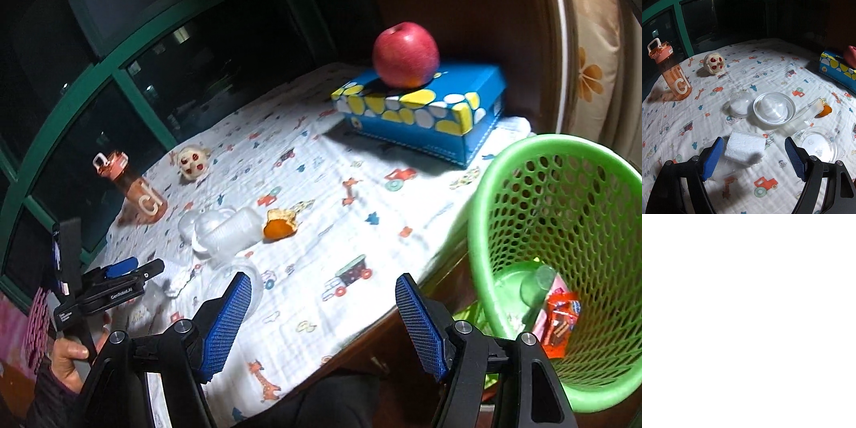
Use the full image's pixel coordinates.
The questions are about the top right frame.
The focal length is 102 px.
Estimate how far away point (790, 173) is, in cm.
14.8
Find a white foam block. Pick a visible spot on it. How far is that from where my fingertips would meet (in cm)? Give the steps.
Where the fingertips would meet: pixel (753, 138), depth ~ 13.1 cm
White foam block: pixel (744, 147), depth ~ 15.0 cm
Forward = object depth - fingertip depth = 15.0 - 13.1 = 1.9 cm
Right of the fingertips ~ -1.4 cm
Down from the fingertips ~ 2.0 cm
Straight-line distance = sqrt(forward**2 + right**2 + down**2) = sqrt(1.9**2 + (-1.4)**2 + 2.0**2) = 3.1 cm
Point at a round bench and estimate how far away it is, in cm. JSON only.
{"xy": [770, 54], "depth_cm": 43.6}
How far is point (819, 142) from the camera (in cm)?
17.3
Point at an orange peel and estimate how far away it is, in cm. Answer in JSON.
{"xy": [825, 110], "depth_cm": 19.5}
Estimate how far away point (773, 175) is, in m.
0.150
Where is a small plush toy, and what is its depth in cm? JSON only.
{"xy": [714, 63], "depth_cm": 31.4}
